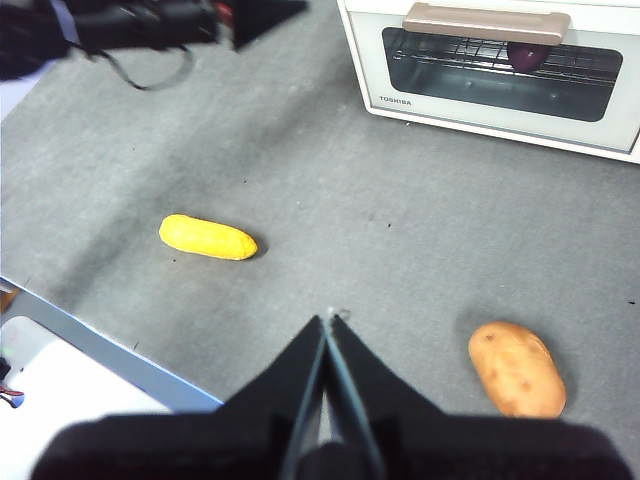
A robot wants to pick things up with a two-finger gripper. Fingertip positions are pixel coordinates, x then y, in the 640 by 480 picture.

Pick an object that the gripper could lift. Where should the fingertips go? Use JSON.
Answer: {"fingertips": [[467, 383], [559, 355]]}

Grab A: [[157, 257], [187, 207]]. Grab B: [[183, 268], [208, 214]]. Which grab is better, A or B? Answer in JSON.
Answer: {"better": "B", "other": "off_balance"}

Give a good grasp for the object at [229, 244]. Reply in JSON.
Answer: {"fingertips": [[198, 269], [223, 219]]}

